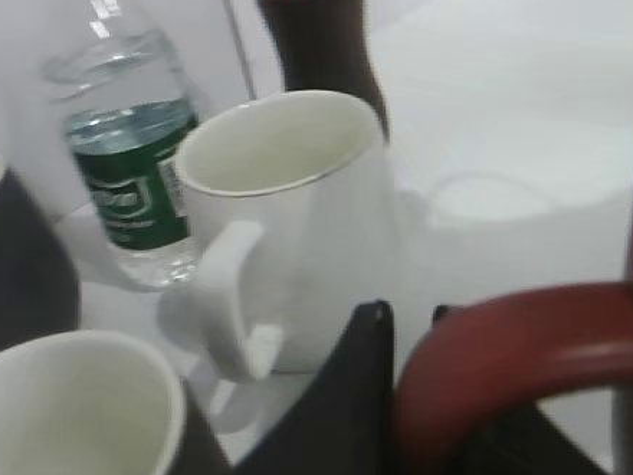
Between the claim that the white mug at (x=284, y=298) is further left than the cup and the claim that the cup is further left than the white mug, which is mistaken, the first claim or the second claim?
the first claim
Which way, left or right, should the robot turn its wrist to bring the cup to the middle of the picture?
left
